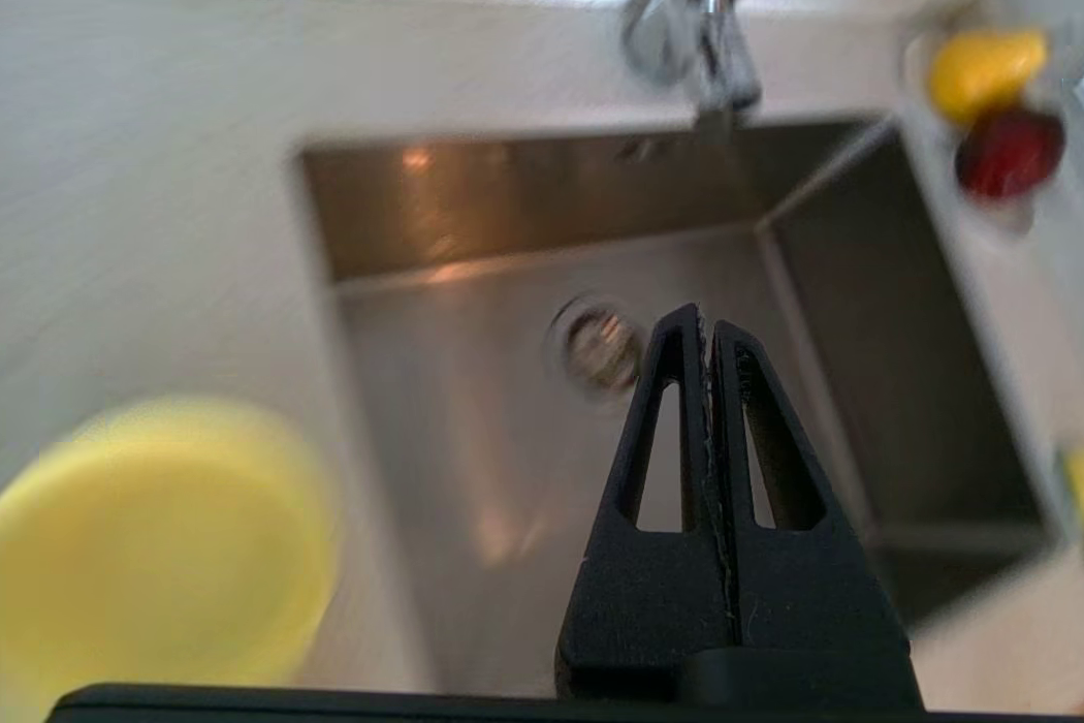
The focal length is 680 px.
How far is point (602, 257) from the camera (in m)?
0.65
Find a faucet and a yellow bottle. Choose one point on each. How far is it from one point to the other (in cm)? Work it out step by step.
Faucet: at (681, 37), depth ~ 41.8 cm
Yellow bottle: at (989, 63), depth ~ 55.9 cm
Gap across the image ~ 27.1 cm
Depth gap = 55.9 - 41.8 = 14.1 cm
Straight-line distance = sqrt(gap across the image**2 + depth gap**2) = sqrt(27.1**2 + 14.1**2) = 30.5 cm
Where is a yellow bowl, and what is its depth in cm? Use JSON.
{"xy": [154, 540], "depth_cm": 25.6}
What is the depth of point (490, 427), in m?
0.55
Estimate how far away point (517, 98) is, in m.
0.40
